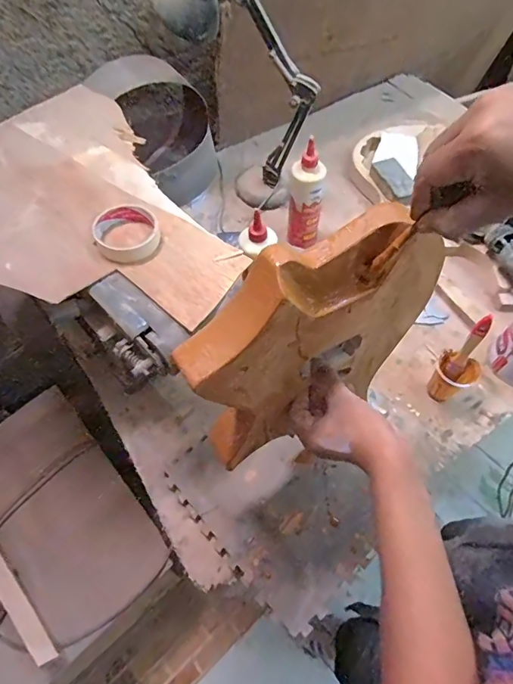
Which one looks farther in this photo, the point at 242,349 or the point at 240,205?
the point at 240,205

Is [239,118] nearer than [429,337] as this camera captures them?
No

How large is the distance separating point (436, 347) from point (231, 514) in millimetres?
475

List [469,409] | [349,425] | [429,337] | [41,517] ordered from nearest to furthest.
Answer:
[349,425] → [469,409] → [429,337] → [41,517]

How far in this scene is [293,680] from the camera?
3.742 feet

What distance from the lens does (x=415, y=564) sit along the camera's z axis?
0.360m

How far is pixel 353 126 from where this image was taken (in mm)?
1115

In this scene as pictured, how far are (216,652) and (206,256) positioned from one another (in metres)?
1.129

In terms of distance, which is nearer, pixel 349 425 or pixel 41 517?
pixel 349 425

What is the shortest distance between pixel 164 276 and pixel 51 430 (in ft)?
3.151

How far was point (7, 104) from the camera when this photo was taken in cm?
78.7

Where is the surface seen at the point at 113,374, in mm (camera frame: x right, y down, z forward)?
(-254, 57, 747)

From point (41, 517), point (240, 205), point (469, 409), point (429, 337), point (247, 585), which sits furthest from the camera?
point (41, 517)

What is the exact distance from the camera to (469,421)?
715mm

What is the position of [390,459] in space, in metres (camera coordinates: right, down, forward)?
(0.127, 0.111, 0.397)

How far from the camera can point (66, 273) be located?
545mm

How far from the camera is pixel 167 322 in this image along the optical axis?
52.2cm

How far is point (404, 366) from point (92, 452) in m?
0.997

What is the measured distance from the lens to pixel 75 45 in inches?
31.71

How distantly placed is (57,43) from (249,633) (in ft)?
4.861

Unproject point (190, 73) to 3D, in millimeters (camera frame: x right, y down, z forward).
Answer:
(-149, -604, 946)

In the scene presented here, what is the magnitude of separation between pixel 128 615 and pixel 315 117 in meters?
1.373

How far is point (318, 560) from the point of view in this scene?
0.618 meters
